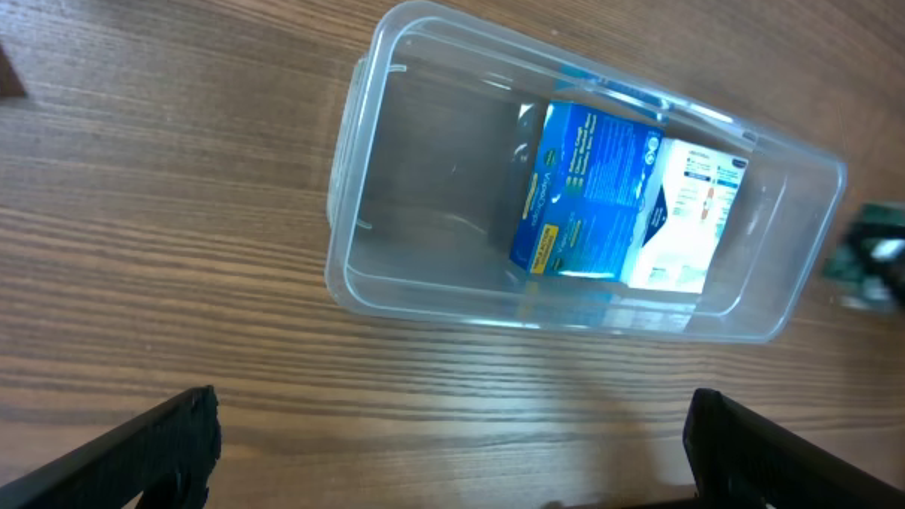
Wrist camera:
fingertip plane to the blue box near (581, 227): 0.22m
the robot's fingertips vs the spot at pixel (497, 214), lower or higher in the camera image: Lower
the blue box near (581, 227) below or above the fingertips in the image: Above
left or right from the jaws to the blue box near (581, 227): Right
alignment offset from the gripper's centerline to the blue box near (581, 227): Right 0.08m, down 0.06m
